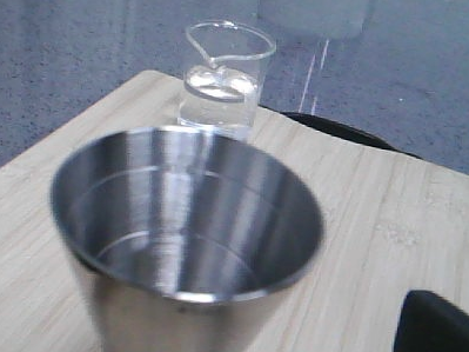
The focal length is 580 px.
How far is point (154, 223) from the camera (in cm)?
12.9
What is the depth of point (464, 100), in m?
0.489
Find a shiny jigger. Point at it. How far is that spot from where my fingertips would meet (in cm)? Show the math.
Where the fingertips would meet: at (179, 324), depth ≈ 11.6 cm
Shiny jigger: at (189, 231), depth ≈ 13.0 cm
Forward = object depth - fingertip depth = 13.0 - 11.6 = 1.4 cm
Right of the fingertips ≈ 0.2 cm
Down from the fingertips ≈ -1.7 cm
Straight-line distance = √(forward² + right² + down²) = √(1.4² + 0.2² + (-1.7)²) = 2.2 cm
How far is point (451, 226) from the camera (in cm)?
30.5
